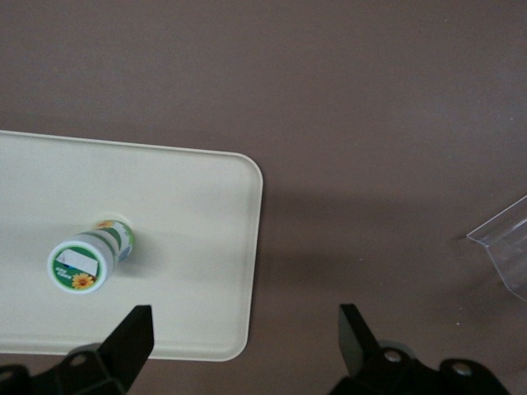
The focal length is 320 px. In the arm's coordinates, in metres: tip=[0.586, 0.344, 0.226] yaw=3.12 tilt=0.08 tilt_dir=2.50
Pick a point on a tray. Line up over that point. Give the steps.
Tray: pixel (189, 203)
Where the gripper would land: (247, 209)
Gap right in the image ≈ -0.068 m
Gap up in the image ≈ 0.010 m
Image right, in the arm's axes = (cos(yaw), sin(yaw)) = (cos(3.12), sin(3.12)) = (-1.000, 0.022)
Image up, in the arm's axes = (-sin(yaw), cos(yaw)) = (-0.022, -1.000)
Move = gap right × image right + gap up × image up = -0.068 × (-1.000, 0.022) + 0.010 × (-0.022, -1.000) = (0.068, -0.011) m
Target = tip + move = (0.586, 0.344) + (0.068, -0.011) = (0.654, 0.333) m
Distance to move = √(0.068² + (-0.011)²) = 0.069 m
Lined up already (within 0.02 m)? 0.069 ≥ 0.02, so no
